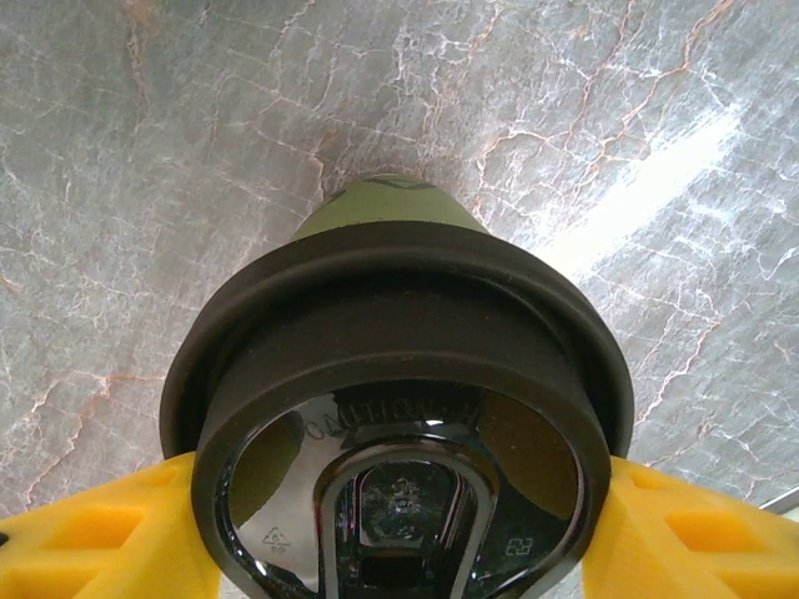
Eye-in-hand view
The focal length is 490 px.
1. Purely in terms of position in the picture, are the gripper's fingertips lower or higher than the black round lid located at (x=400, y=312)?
lower
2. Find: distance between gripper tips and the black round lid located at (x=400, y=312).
4.0 centimeters
